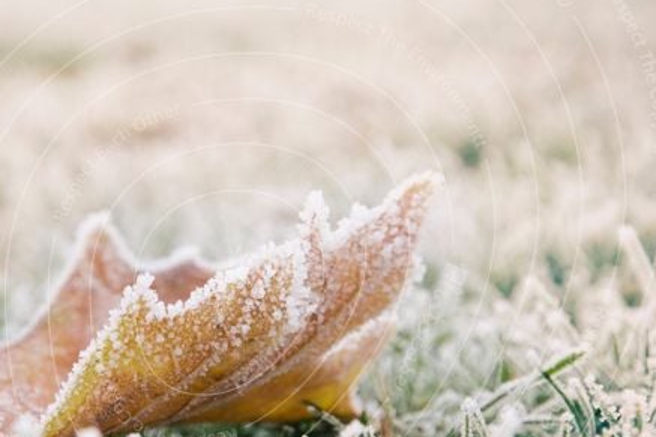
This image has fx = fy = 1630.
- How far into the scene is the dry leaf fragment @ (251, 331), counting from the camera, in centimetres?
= 25.2
